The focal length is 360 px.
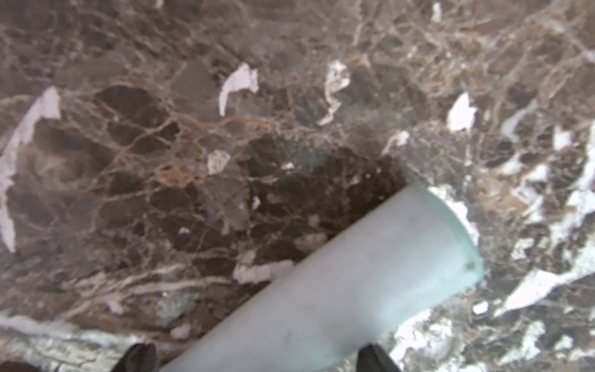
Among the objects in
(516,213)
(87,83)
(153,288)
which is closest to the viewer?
(87,83)

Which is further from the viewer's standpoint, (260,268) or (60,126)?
(260,268)

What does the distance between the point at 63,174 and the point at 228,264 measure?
4.8 cm

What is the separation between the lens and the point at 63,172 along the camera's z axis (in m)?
0.08

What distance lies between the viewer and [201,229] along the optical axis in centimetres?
9.6

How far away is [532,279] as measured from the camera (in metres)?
0.13

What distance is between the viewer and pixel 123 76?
0.08 meters

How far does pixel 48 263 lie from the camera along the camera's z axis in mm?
89

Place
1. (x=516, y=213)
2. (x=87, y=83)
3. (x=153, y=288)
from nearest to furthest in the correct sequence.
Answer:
1. (x=87, y=83)
2. (x=153, y=288)
3. (x=516, y=213)

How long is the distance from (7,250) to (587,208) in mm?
170

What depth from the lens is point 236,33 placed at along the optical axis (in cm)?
8.0

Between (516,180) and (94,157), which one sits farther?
(516,180)

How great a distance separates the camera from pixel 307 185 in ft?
0.32

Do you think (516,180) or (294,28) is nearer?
(294,28)

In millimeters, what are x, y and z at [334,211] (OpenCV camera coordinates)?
(10, 6, 104)

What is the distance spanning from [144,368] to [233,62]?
69 millimetres

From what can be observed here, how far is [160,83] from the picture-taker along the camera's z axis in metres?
0.08

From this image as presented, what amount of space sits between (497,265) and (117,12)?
130 mm

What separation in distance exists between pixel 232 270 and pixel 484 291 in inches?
3.33

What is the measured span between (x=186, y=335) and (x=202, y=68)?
74mm

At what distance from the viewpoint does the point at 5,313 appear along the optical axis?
91 millimetres

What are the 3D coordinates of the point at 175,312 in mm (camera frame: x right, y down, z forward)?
(-36, 34, 103)

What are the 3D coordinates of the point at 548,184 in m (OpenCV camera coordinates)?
(0.074, -0.001, 0.118)
